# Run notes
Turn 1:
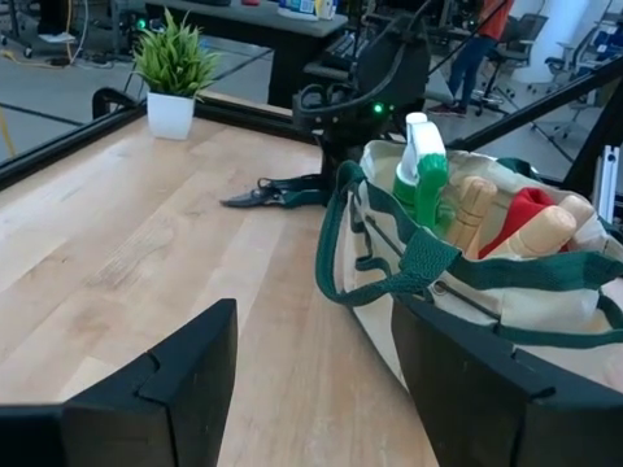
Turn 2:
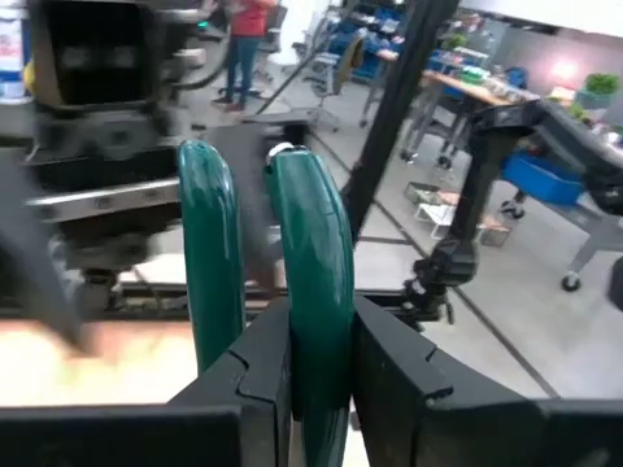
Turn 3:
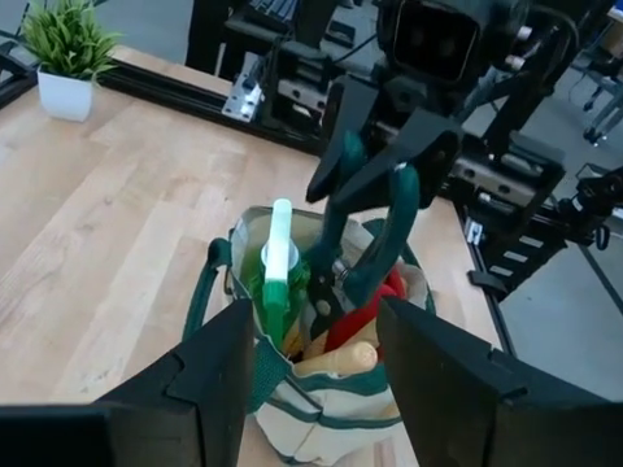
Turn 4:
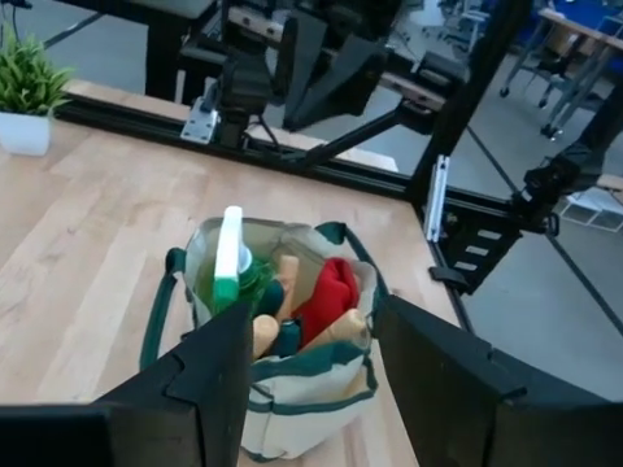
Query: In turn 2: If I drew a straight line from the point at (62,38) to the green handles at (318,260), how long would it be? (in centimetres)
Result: About 14.4cm.
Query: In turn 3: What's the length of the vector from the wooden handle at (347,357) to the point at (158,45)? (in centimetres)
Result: About 305.0cm.
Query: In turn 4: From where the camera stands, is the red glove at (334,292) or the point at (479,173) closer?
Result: The red glove at (334,292).
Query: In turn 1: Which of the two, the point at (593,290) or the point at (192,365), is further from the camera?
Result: The point at (593,290).
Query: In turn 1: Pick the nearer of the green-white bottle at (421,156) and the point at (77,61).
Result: The green-white bottle at (421,156).
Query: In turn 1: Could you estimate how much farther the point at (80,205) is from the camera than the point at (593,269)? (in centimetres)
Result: About 20.0cm.
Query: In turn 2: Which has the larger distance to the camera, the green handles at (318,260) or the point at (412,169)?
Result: The point at (412,169).
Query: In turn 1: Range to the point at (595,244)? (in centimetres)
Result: About 24.4cm.
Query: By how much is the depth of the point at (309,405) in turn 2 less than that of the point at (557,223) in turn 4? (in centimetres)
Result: 78.6cm.
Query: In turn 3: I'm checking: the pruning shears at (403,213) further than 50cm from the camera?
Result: Nope.
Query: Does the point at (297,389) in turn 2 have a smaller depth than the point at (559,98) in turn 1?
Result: Yep.
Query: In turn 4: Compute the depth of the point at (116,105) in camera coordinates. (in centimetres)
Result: About 73.2cm.
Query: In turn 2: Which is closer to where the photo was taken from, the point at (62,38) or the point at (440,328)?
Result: The point at (62,38).
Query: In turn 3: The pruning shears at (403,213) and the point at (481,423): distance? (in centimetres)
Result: About 15.4cm.
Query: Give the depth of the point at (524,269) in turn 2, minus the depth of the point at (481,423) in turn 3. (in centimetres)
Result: 342.1cm.
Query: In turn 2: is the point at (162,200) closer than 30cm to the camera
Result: Yep.
